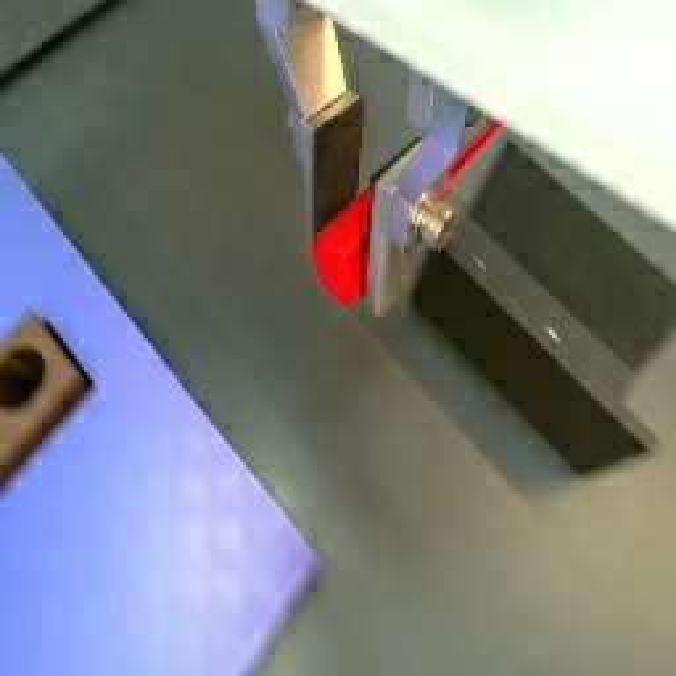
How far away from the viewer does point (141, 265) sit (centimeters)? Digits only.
24.1
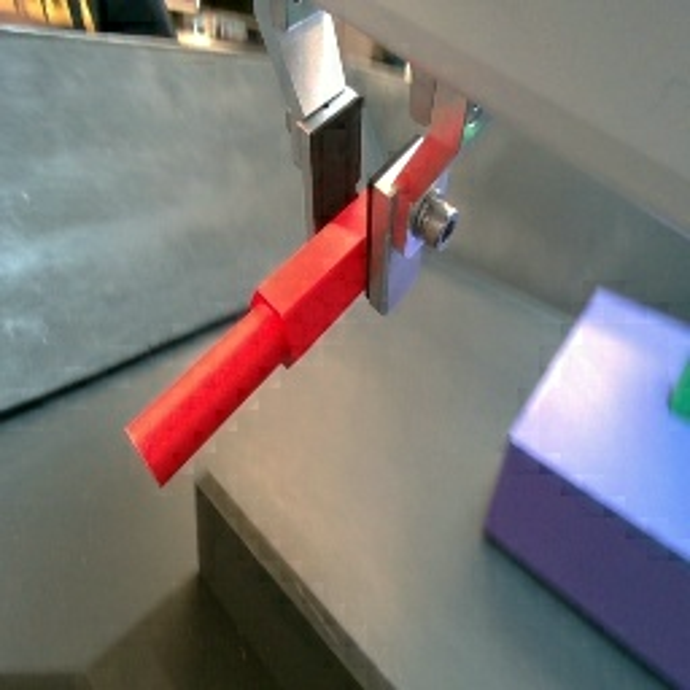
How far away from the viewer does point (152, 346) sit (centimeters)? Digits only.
31.1
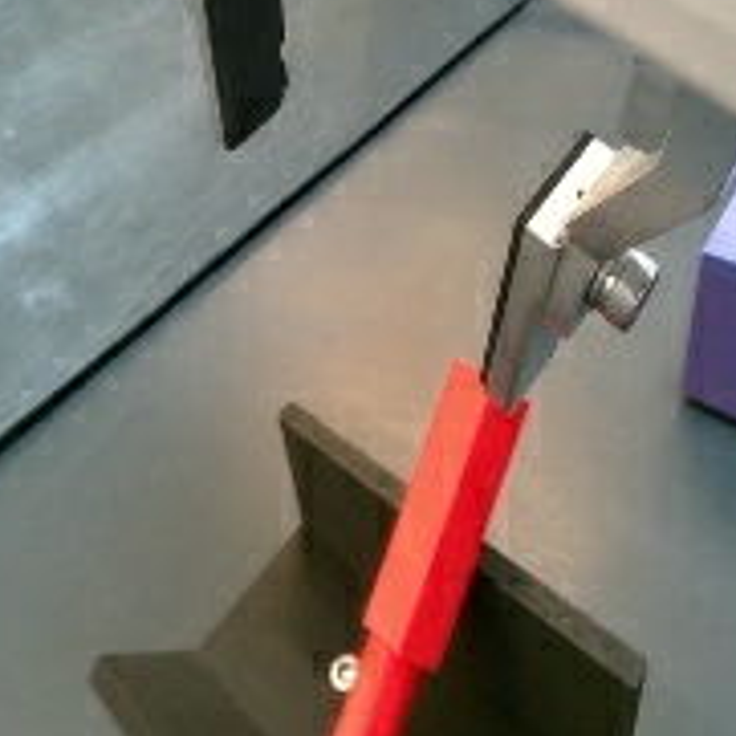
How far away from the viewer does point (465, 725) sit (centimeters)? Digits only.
18.5
